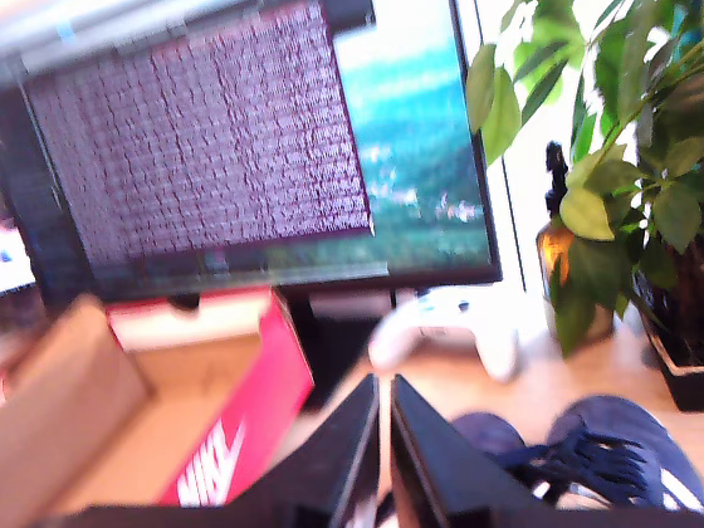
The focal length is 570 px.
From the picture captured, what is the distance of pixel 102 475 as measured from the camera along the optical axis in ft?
1.812

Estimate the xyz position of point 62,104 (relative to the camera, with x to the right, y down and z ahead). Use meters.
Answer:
(-0.285, -0.157, 0.581)

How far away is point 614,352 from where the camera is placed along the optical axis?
0.518 meters

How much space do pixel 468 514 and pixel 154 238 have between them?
574 mm

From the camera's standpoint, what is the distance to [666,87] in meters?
0.361

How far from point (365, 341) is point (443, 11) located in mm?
366

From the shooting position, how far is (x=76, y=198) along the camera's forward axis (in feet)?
2.032

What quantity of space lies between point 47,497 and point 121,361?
147 mm

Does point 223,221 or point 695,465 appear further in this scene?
point 223,221

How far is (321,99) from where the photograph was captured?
0.468m

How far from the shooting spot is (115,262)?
630 mm

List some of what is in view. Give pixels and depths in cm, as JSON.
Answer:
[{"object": "blue shoe", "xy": [592, 456], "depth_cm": 31.5}, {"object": "red shoebox", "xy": [247, 426], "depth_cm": 45.4}]

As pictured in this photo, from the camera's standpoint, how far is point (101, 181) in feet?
1.958

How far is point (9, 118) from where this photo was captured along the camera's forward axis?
2.024 ft

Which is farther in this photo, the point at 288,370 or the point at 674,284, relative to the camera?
the point at 288,370

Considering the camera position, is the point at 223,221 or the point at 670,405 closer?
the point at 670,405

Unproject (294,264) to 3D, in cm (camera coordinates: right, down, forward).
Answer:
(-5.3, 0.1, 53.4)

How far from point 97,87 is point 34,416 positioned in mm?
308
